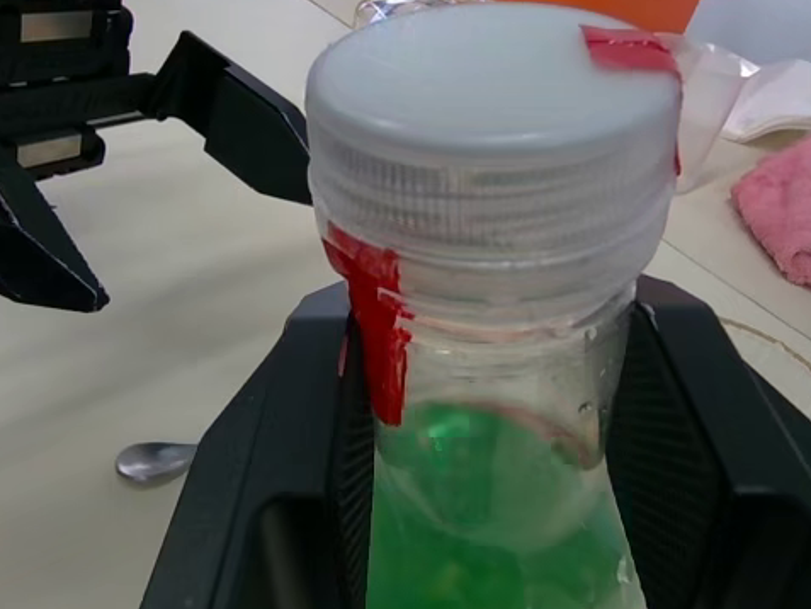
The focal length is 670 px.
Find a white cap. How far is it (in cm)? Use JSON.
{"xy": [476, 152], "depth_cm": 5.7}
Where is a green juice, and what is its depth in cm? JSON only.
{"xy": [500, 557], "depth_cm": 8.7}
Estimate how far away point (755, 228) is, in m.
0.431
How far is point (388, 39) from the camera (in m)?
0.076
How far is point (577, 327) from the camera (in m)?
0.067
